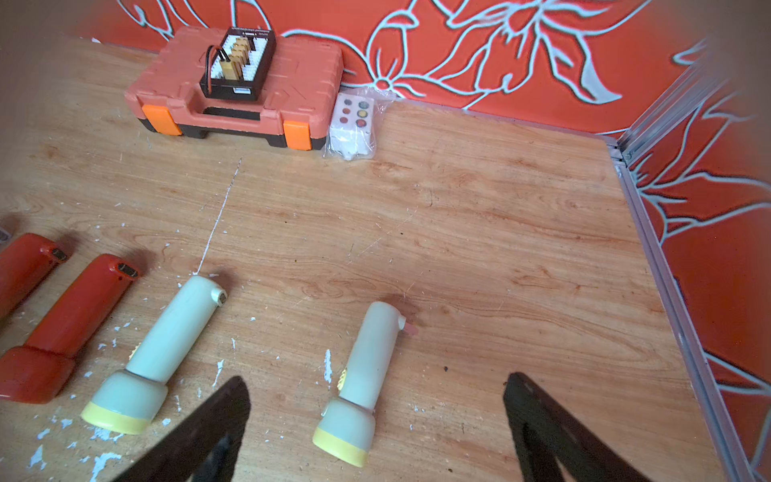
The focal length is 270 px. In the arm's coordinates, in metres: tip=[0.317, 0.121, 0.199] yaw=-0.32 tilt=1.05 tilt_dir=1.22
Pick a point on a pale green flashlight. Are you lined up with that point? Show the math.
Pale green flashlight: at (371, 358)
Where the gripper would land, going straight down: (366, 409)
Gap right in the picture ~ 0.003 m
Gap up in the picture ~ 0.037 m
Picture right, in the arm's axes = (cos(yaw), sin(yaw)) = (cos(-0.32), sin(-0.32)) = (0.949, -0.315)
Picture up, in the arm's axes = (-sin(yaw), cos(yaw)) = (0.315, 0.949)
Move = gap right * picture right + gap up * picture up = 0.003 * (0.949, -0.315) + 0.037 * (0.315, 0.949) = (0.015, 0.034) m
Target = tip + move = (0.317, 0.121) + (0.015, 0.034) = (0.332, 0.155) m
Length of the move = sqrt(0.015**2 + 0.034**2) = 0.037 m
Lined up (within 0.02 m)? 0.037 >= 0.02, so no
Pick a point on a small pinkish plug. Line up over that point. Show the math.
Small pinkish plug: at (410, 330)
Where the gripper would land, going straight down: (366, 409)
Gap right in the picture ~ 0.043 m
Gap up in the picture ~ 0.066 m
Picture right, in the arm's axes = (cos(yaw), sin(yaw)) = (cos(-0.32), sin(-0.32)) = (0.949, -0.315)
Picture up, in the arm's axes = (-sin(yaw), cos(yaw)) = (0.315, 0.949)
Move = gap right * picture right + gap up * picture up = 0.043 * (0.949, -0.315) + 0.066 * (0.315, 0.949) = (0.062, 0.049) m
Target = tip + move = (0.317, 0.121) + (0.062, 0.049) = (0.379, 0.170) m
Length of the move = sqrt(0.062**2 + 0.049**2) = 0.079 m
Lined up before the move (within 0.02 m)? 0.079 >= 0.02, so no
